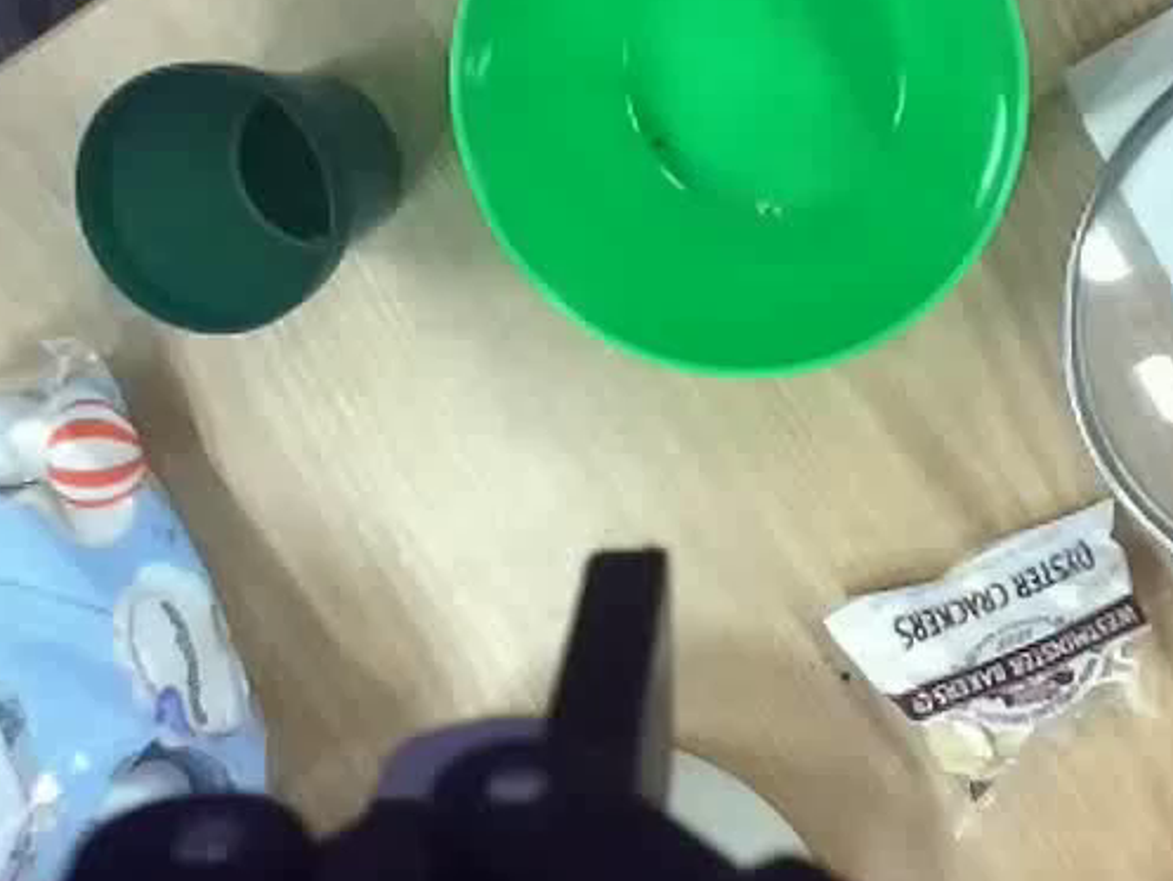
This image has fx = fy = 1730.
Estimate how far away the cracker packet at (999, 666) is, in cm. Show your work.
Actual size ≈ 8.8 cm
Endpoints: (892, 710), (1144, 609)
Size in the image = √((1144 - 892)² + (710 - 609)²) = 271 px
Distance from the camera = focal length × actual size / size in the image = 1730 × 8.8 / 271 = 56.2 cm
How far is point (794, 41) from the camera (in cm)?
53.1
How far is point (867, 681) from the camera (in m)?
0.591
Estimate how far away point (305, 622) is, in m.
0.602
